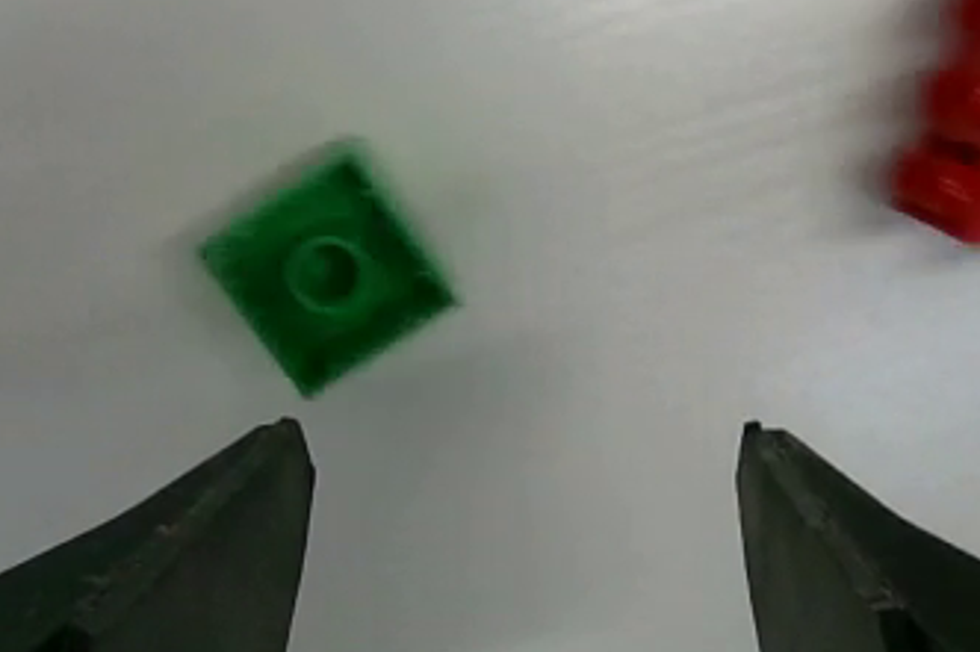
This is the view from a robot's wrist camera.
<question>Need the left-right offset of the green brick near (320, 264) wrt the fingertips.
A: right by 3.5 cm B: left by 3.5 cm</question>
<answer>B</answer>
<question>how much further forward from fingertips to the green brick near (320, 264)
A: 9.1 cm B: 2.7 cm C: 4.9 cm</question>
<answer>C</answer>
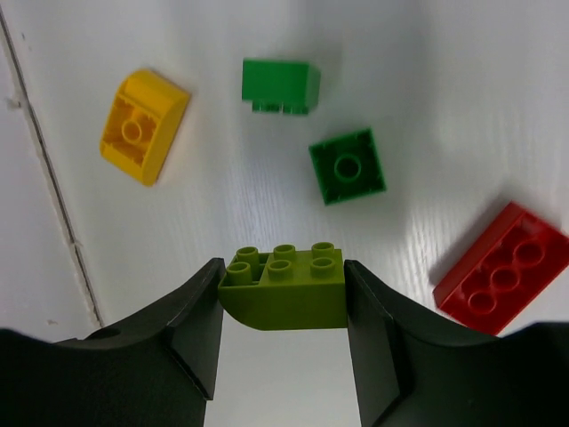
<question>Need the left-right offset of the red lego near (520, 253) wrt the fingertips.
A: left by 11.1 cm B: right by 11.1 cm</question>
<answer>B</answer>
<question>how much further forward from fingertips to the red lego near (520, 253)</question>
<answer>1.2 cm.</answer>
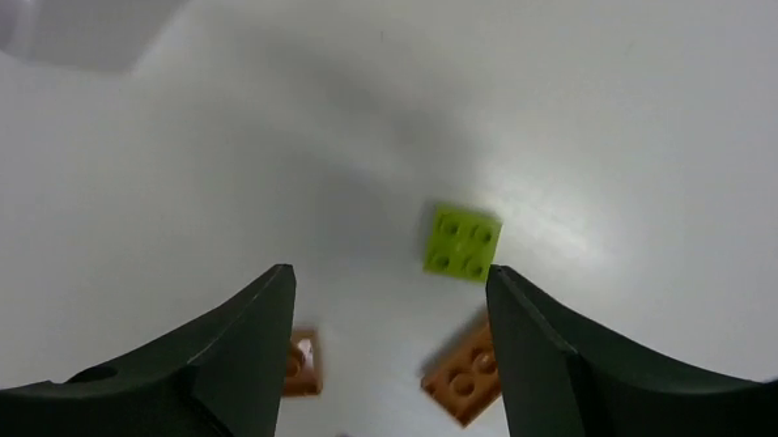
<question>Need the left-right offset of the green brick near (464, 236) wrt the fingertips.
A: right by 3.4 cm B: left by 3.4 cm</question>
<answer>A</answer>
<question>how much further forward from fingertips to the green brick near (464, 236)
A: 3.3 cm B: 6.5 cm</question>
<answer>B</answer>
